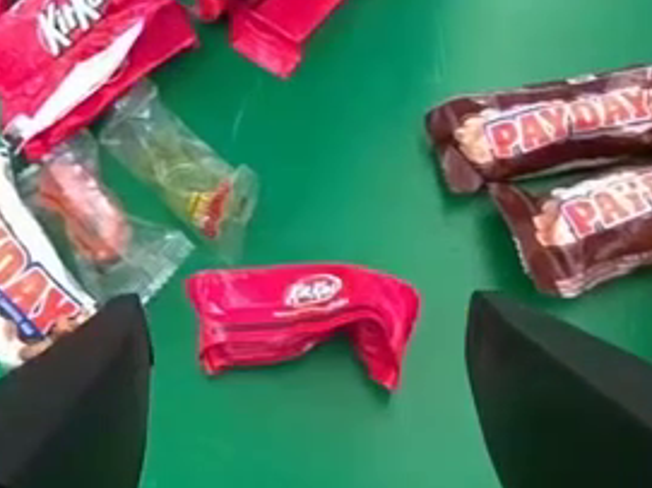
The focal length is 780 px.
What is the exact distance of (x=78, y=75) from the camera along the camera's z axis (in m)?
0.29

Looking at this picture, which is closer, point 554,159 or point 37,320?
point 37,320

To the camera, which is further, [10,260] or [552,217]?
[552,217]

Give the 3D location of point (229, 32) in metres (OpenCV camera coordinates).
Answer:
(-0.040, -0.088, 0.319)

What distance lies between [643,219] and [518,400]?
0.20 metres

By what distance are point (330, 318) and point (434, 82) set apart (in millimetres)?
113

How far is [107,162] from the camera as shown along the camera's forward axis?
29.4 centimetres

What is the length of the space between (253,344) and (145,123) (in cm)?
10.1

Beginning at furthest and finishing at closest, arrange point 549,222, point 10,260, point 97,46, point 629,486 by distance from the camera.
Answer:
1. point 97,46
2. point 549,222
3. point 10,260
4. point 629,486

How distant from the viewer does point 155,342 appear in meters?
0.27

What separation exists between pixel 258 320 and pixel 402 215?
2.78 inches

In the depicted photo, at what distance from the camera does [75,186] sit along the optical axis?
0.27m

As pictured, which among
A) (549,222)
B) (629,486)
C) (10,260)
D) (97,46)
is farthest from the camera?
(97,46)

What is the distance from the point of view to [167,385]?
0.27 m

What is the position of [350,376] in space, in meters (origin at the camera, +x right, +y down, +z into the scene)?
(0.007, 0.044, 0.269)

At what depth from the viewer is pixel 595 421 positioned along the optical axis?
0.259 feet

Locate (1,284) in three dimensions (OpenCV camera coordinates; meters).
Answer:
(-0.109, 0.014, 0.250)

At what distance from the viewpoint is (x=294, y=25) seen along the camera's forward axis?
0.31 m

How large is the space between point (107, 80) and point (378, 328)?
0.458ft

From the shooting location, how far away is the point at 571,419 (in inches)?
3.28

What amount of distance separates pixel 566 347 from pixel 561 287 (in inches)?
7.31

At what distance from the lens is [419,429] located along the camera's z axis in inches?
10.37

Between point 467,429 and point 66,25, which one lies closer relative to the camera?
point 467,429
